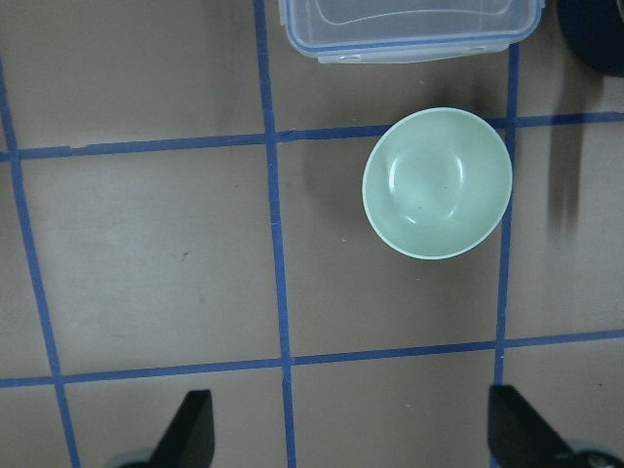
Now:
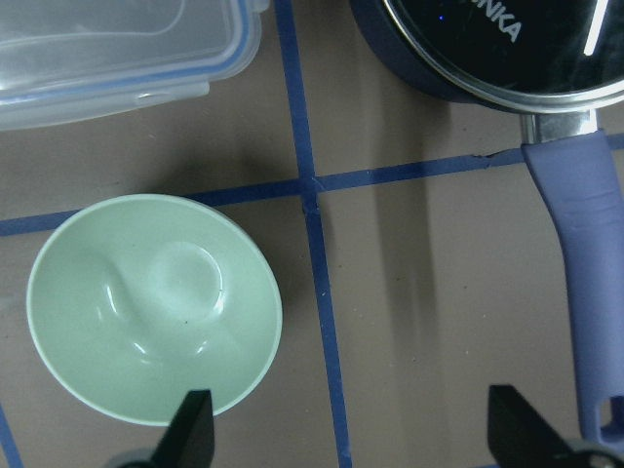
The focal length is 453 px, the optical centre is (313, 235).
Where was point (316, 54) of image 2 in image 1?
[529, 39]
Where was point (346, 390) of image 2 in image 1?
[511, 266]
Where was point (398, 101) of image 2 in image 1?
[574, 73]
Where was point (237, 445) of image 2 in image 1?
[432, 301]
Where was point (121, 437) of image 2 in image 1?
[356, 288]
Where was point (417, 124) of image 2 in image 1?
[583, 88]
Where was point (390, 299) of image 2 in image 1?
[549, 204]
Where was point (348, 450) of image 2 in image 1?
[505, 311]
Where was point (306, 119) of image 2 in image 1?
[517, 79]
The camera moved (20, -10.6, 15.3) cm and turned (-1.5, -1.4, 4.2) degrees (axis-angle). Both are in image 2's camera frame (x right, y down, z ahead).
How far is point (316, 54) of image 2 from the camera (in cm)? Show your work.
Match in image 1: (529, 39)
Lens distortion: small
With the camera's turn undone = (529, 39) rotated by (1.5, 1.4, -4.2) degrees = (530, 6)
Disparity in x = 530 - 316 = 214 px
Pixels from centre = 530 - 313 = 217 px
Depth = (focal length * move right - pixels from centre * move ahead) / disparity = (453 * 20 - 217 * 15.3) / 214 = (9060 - 3320.1) / 214 = 5739.9 / 214 = 26.8 cm
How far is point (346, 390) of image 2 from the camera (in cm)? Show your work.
Match in image 1: (511, 266)
Lens distortion: small
With the camera's turn undone = (511, 266) rotated by (1.5, 1.4, -4.2) degrees = (525, 239)
Disparity in x = 525 - 346 = 179 px
Pixels from centre = 525 - 313 = 212 px
Depth = (focal length * move right - pixels from centre * move ahead) / disparity = (453 * 20 - 212 * 15.3) / 179 = (9060 - 3243.6) / 179 = 5816.4 / 179 = 32.5 cm
